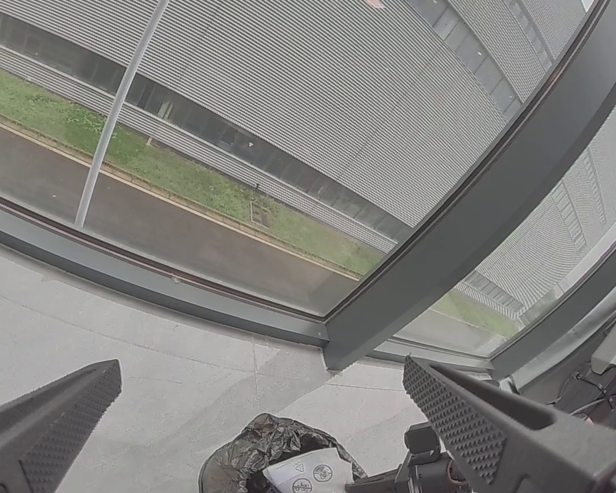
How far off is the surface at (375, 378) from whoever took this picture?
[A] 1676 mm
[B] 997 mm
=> B
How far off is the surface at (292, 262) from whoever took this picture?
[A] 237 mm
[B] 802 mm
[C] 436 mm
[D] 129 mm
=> B
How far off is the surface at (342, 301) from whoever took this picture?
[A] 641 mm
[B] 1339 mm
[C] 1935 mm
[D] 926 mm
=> D
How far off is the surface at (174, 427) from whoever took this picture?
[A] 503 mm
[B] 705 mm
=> A
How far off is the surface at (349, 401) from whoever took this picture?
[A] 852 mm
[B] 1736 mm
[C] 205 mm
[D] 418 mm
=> A
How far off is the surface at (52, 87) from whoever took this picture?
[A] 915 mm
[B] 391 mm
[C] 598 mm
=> B
